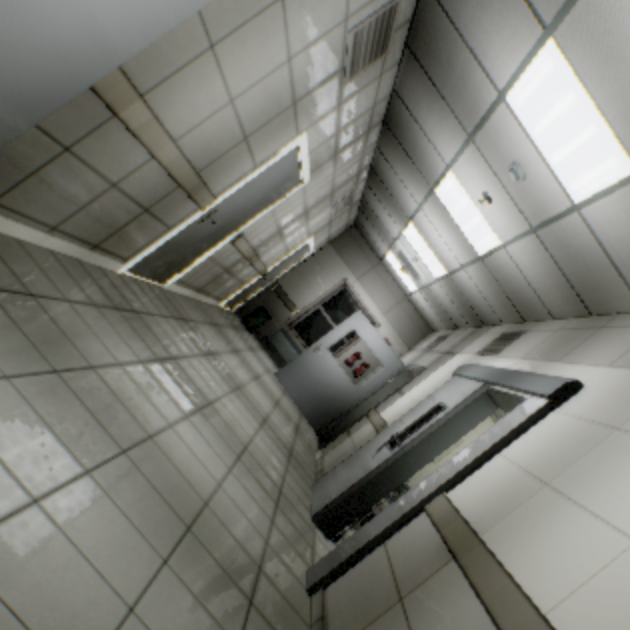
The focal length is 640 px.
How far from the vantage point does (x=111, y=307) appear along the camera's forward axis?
5195 mm

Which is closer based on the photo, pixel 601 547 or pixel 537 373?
pixel 601 547

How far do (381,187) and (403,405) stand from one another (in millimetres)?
3554

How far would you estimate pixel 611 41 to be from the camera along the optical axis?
340cm

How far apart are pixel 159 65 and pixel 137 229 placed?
2225 mm

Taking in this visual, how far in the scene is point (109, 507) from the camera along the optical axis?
272cm

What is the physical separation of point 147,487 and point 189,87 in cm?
236

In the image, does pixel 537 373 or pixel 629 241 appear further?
pixel 537 373

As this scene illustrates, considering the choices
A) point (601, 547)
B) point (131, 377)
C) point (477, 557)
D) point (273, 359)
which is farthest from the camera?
point (273, 359)

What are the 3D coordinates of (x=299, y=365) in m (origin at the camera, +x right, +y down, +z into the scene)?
(-0.23, 0.99, 12.18)

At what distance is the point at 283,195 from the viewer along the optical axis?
793 centimetres

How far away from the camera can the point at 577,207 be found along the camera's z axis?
4827 mm

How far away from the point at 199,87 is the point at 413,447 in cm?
358

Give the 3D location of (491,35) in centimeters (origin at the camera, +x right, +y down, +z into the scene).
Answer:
(123, -188, 449)

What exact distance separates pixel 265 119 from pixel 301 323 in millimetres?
9709

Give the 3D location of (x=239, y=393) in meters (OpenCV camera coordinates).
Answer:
(-0.83, 0.94, 7.52)

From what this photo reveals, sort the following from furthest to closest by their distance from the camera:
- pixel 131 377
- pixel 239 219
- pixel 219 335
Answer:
pixel 219 335, pixel 239 219, pixel 131 377

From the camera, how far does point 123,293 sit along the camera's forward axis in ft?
19.4

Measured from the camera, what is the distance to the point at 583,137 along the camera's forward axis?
417 centimetres

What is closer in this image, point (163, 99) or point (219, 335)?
point (163, 99)

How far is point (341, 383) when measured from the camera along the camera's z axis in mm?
11803

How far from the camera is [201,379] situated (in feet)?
20.4

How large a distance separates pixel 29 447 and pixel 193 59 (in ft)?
7.70
